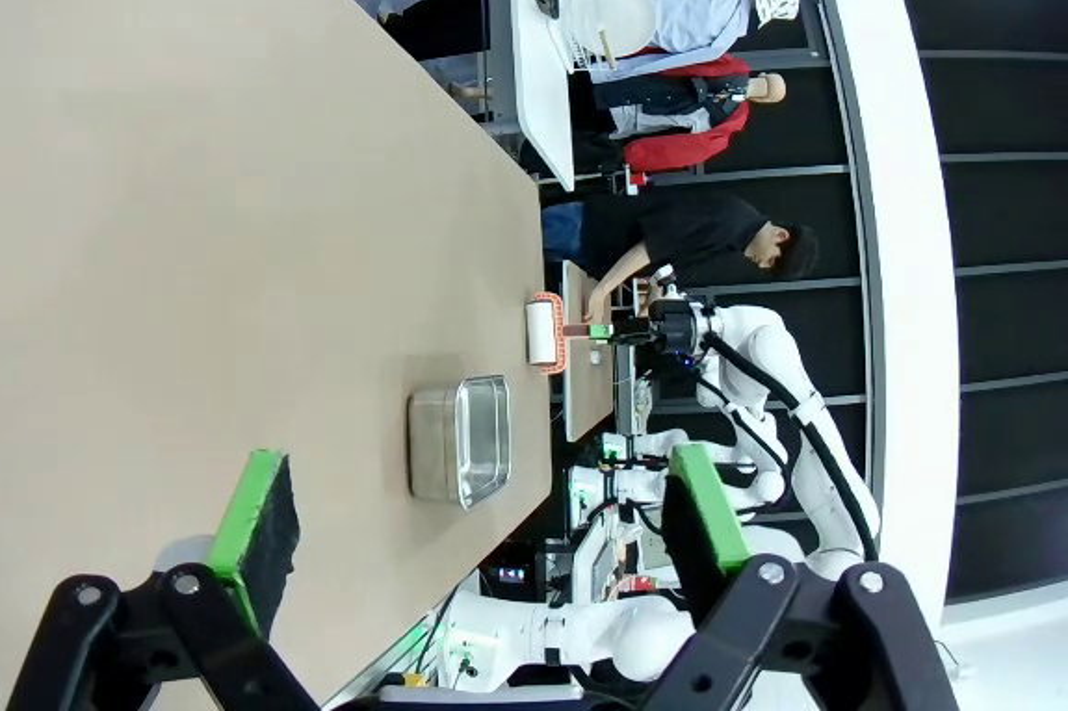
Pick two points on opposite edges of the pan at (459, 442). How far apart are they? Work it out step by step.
Real size ~ 11.4 cm
Edges: (457, 383), (457, 505)
Size in pixels = 505 - 383 = 122 px
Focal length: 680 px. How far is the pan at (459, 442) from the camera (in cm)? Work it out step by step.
Distance = focal length * real size / size in pixels = 680 * 11.4 / 122 = 63.5 cm
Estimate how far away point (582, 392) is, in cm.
224.9
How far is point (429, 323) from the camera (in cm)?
70.9
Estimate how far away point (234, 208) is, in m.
0.411
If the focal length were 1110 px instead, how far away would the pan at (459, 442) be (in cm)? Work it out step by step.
Distance = focal length * real size / size in pixels = 1110 * 11.4 / 122 = 103.7 cm
